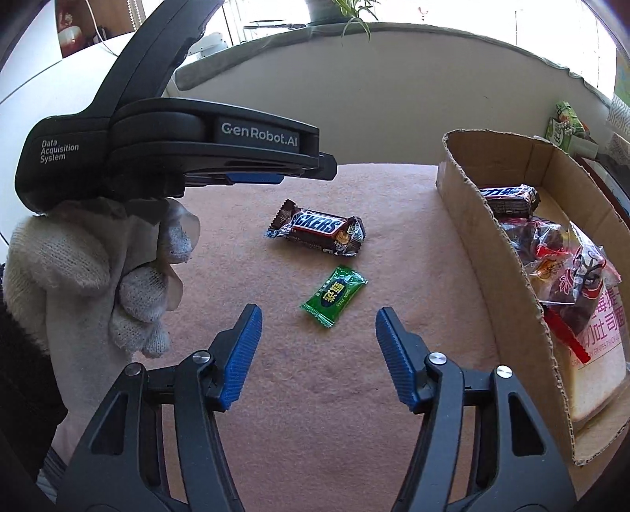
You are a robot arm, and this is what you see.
Q1. What depth would a depth sensor at the camera report for the green candy at (335, 296), in centimetres?
A1. 15.8cm

Q2. Which of point (148, 228) and point (472, 126) is at the greater distance from the camera?
A2. Point (472, 126)

Q3. How far does point (431, 108) lie from the point of view of this shot, in centimetres?
A3. 50.7cm

Q4. How far does point (167, 217) lie from the point of view of this shot, in centimetres?
A4. 9.8cm

Q5. What is the depth value of point (500, 345), in centimetres?
A5. 10.8cm

Q6. Is point (321, 347) at a shallower depth than point (123, 190)? Write 1 for yes and 0 for no.
A6. 0

